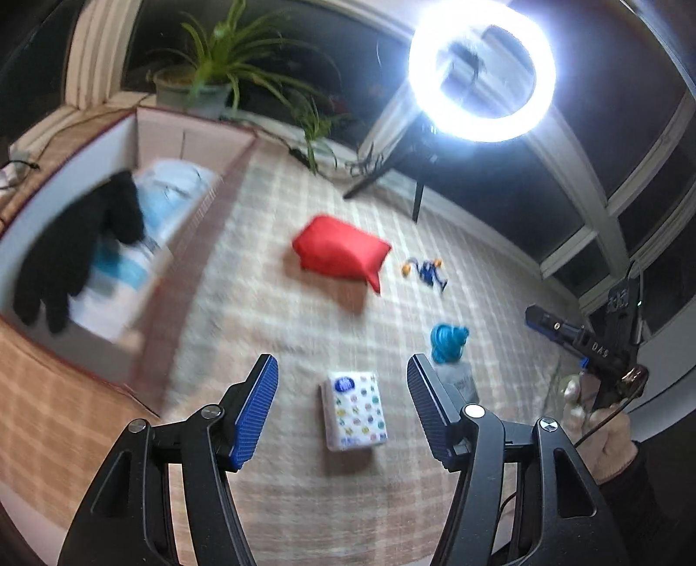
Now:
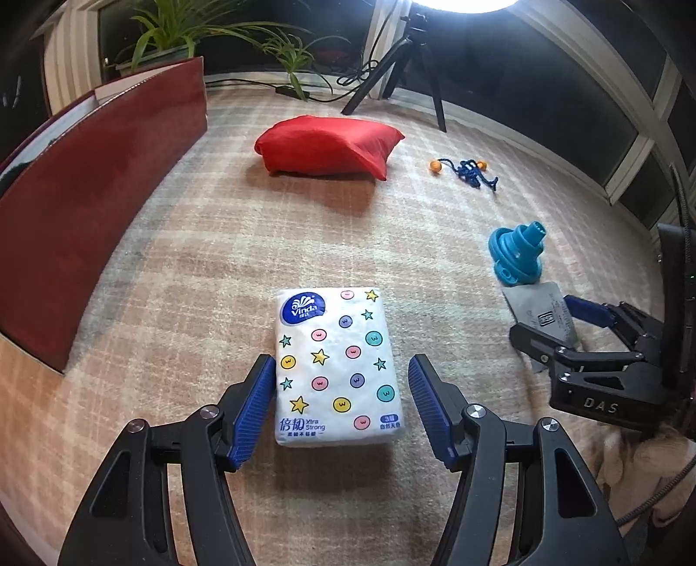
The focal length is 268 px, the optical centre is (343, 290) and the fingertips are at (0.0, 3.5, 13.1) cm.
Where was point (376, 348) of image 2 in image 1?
[377, 405]
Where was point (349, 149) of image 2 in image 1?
[356, 261]
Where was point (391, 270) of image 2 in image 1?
[375, 354]
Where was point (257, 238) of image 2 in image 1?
[300, 326]
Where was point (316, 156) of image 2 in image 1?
[334, 262]
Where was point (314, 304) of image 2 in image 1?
[349, 382]
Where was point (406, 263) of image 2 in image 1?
[383, 349]
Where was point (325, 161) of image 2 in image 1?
[340, 268]
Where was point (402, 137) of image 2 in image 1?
[390, 248]
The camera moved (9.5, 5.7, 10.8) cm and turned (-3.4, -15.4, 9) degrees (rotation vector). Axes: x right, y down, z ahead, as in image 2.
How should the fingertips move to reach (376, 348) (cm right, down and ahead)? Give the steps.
Match in image 1: (377, 405)
Lens distortion: too large to triangulate
Estimated depth ≈ 11.4 cm
Right of the camera = (x − centre x) × depth / focal length = (376 − 343) × 11.4 / 268 = 1.4 cm
Down from the camera = (y − centre y) × depth / focal length = (348 − 290) × 11.4 / 268 = 2.5 cm
From the fingertips = (right, down, depth) − fingertips = (1.4, 2.5, 11.4) − (0.0, 3.5, 13.1) = (1.4, -1.0, -1.7) cm
Is that point where the fingertips would close? maybe
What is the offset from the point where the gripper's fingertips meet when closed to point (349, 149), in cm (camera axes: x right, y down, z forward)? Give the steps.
Match in image 1: (356, 261)
Lens distortion: too large to triangulate
Estimated depth ≈ 17.9 cm
Right of the camera ≈ 0.4 cm
Down from the camera ≈ -10.4 cm
From the fingertips = (right, down, depth) − fingertips = (0.4, -10.4, 17.9) − (0.0, 3.5, 13.1) = (0.4, -13.9, 4.8) cm
Is that point where the fingertips would close? no
